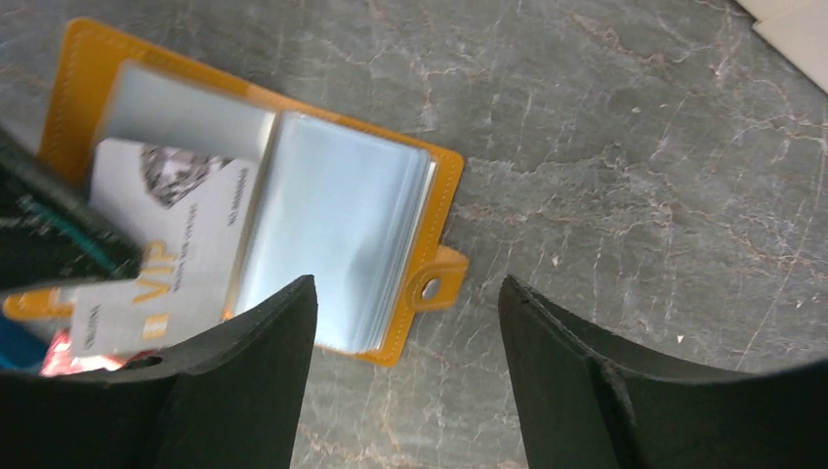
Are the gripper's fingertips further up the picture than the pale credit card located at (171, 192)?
No.
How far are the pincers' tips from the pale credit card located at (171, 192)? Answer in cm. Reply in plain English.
Straight-line range from the fingertips to the pale credit card: 9cm.
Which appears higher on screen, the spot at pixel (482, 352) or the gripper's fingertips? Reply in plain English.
The gripper's fingertips are higher in the picture.
